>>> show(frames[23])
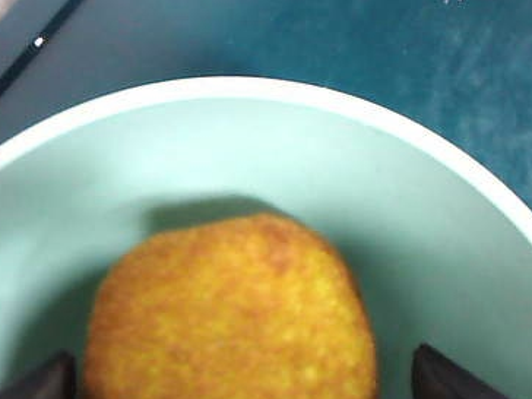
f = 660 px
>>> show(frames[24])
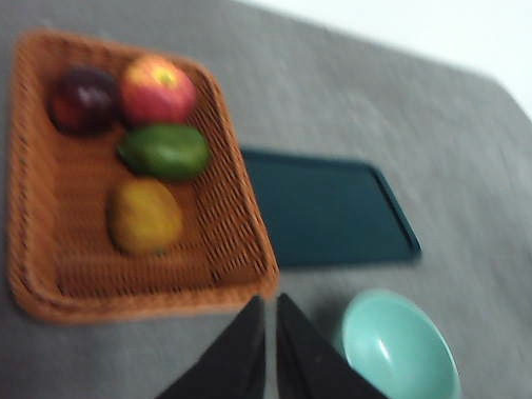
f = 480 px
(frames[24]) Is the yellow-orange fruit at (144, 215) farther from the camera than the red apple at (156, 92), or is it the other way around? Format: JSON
{"answer": "red apple"}

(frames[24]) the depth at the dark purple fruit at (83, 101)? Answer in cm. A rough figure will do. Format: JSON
{"answer_cm": 41}

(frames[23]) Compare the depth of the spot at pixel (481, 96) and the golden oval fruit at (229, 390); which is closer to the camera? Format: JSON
{"answer": "golden oval fruit at (229, 390)"}

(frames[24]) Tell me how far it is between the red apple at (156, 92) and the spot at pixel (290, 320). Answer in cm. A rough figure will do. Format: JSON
{"answer_cm": 38}

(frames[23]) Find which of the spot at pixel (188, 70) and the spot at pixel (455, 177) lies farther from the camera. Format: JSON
{"answer": "spot at pixel (188, 70)"}

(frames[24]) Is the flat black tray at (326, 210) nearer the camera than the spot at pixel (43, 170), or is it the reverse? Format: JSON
{"answer": "spot at pixel (43, 170)"}

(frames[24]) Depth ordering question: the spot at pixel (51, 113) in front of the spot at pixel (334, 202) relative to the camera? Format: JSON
{"answer": true}

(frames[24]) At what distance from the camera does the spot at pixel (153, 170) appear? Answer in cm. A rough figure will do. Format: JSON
{"answer_cm": 43}

